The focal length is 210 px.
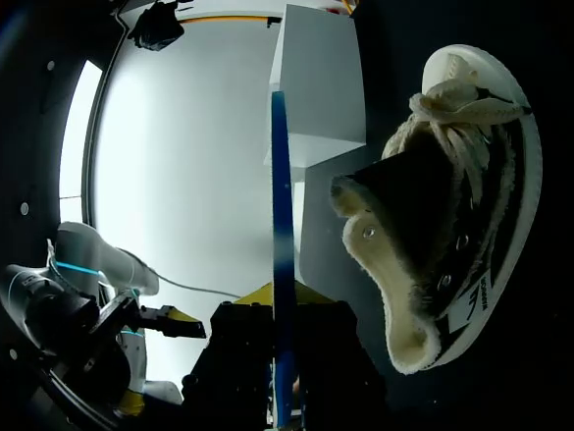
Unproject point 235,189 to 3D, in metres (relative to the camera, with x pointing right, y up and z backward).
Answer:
(-0.366, 0.182, -1.451)

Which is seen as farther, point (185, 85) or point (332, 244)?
point (185, 85)

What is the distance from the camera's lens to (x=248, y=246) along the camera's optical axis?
1.524m

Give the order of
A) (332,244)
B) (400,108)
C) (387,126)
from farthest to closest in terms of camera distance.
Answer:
(332,244), (387,126), (400,108)

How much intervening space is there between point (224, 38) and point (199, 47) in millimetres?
225

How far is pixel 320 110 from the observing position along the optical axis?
0.899 feet

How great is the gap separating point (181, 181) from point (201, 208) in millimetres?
261

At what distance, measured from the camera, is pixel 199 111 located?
1.319 metres

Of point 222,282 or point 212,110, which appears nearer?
point 212,110

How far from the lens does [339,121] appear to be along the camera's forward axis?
281 mm

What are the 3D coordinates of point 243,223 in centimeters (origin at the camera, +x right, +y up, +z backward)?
(-31.5, -5.8, -149.3)

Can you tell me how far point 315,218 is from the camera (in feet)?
1.832

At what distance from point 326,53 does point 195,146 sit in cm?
133.8

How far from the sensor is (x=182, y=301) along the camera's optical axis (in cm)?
148.7

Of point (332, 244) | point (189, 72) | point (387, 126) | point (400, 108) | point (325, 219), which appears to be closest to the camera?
point (400, 108)

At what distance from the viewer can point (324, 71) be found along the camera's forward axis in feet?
0.872

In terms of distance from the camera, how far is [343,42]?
264 mm

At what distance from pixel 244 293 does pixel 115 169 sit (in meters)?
1.521

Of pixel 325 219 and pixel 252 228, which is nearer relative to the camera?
pixel 325 219

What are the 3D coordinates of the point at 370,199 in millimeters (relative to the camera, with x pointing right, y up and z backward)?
(33, 6, -77)

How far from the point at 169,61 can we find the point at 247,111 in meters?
0.924

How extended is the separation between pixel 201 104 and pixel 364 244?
63.67 inches

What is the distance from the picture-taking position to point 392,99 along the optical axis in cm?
21.4
